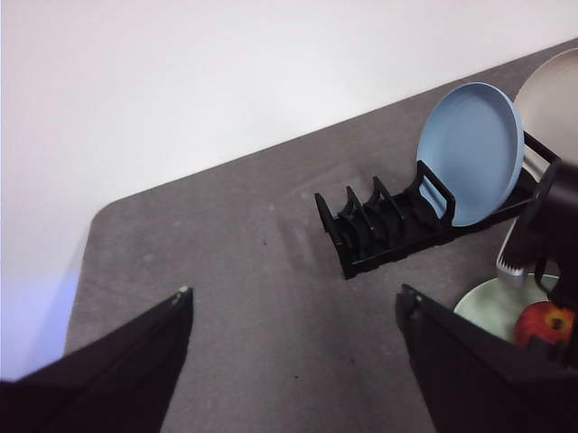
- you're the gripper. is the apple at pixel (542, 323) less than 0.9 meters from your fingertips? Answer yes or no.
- Yes
